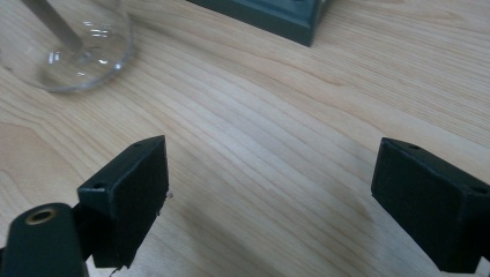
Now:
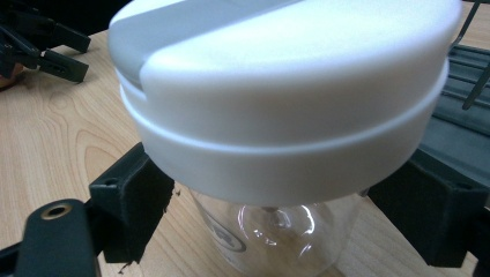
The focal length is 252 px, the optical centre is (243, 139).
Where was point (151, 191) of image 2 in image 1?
on the gripper
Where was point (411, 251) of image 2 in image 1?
[188, 61]
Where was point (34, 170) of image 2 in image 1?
out of view
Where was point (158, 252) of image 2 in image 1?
out of view
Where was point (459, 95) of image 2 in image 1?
out of view
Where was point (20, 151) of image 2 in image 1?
out of view
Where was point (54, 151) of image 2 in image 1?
out of view
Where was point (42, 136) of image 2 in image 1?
out of view
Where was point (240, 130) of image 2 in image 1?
out of view
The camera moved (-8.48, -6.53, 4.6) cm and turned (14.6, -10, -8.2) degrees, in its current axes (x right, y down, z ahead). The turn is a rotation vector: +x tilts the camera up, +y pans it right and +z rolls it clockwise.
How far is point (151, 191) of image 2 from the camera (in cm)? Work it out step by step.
Same point in image 1: it moves with the camera, so can't triangulate
Depth: about 7.8 cm
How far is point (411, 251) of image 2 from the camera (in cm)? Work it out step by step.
Same point in image 1: (188, 61)
Lens distortion: small
Corrected for the turn = (188, 61) rotated by (-14.6, 10, 8.2) degrees = (241, 125)
Shift in x = 241 - 411 = -170 px
Pixels from centre = 241 - 243 = -2 px
Depth = (focal length * move right - pixels from centre * move ahead) / shift = (252 * (-8.48) - (-2) * 4.6) / (-170) = (-2136.96 - (-9.2)) / (-170) = -2127.76 / (-170) = 12.5 cm
